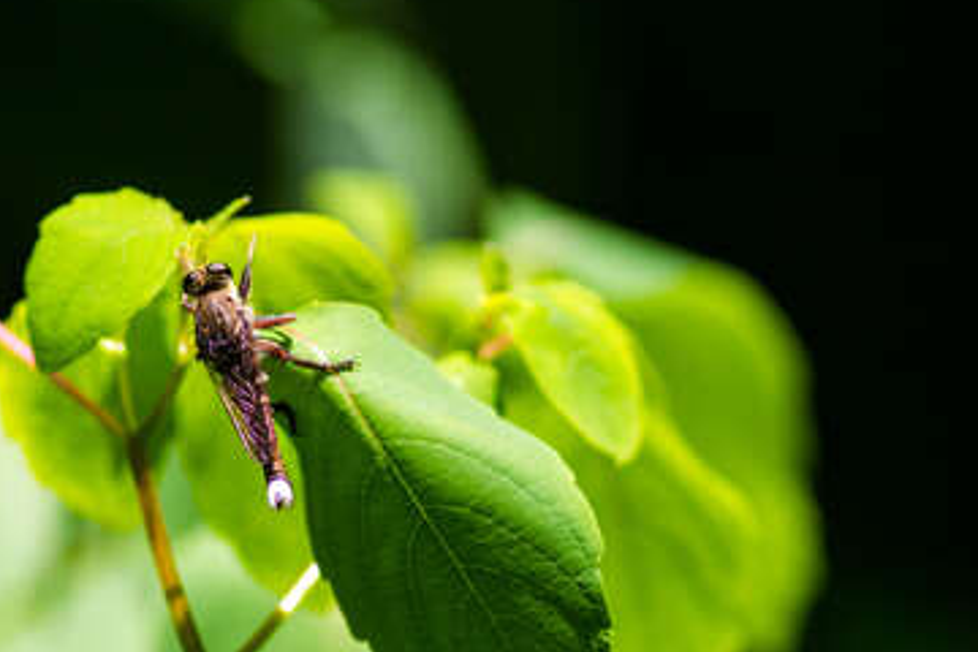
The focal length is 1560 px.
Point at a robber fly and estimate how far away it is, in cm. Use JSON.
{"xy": [243, 362], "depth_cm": 14.2}
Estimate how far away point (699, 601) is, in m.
0.181
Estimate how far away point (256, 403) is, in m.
0.143
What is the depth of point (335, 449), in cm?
13.7
